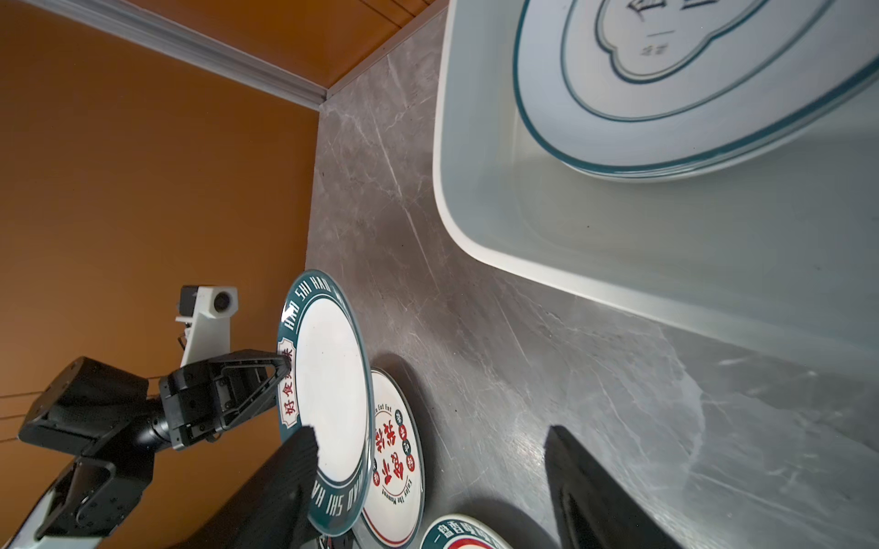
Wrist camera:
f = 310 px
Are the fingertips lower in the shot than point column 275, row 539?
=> no
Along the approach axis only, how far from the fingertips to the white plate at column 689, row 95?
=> 12 cm
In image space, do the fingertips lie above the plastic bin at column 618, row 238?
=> no
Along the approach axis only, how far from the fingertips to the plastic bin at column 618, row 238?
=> 13 cm
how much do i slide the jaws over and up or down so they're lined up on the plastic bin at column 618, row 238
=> right: 13 cm / up: 1 cm
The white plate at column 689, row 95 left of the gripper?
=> no
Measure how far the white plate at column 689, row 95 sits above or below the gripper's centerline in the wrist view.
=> up: 9 cm
